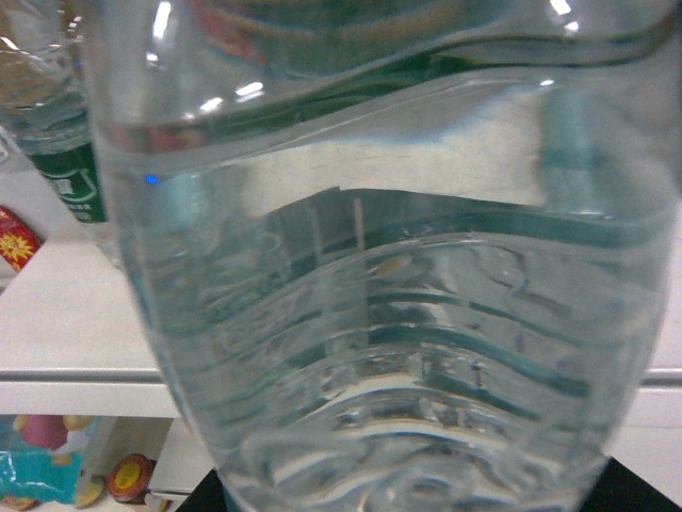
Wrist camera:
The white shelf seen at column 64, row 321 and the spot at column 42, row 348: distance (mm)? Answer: 24 millimeters
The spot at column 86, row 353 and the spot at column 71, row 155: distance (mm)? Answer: 137 millimeters
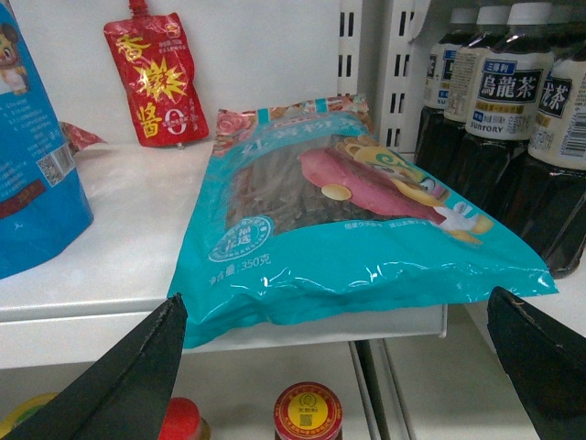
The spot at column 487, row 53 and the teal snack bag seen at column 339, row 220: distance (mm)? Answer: 239 millimeters
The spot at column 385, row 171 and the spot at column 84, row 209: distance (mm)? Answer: 247 millimeters
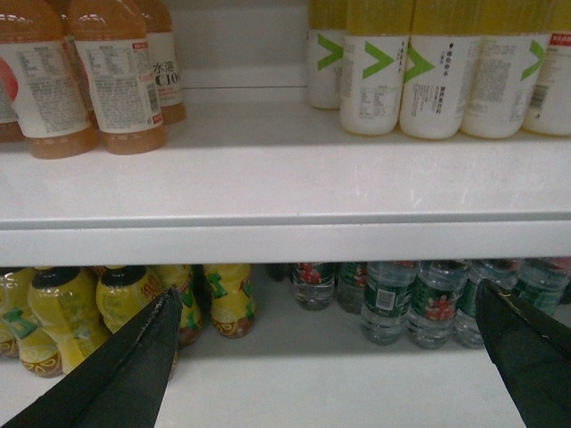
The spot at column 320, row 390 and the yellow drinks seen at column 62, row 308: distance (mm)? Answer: 322 millimeters
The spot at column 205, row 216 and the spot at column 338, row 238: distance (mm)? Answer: 98 millimeters
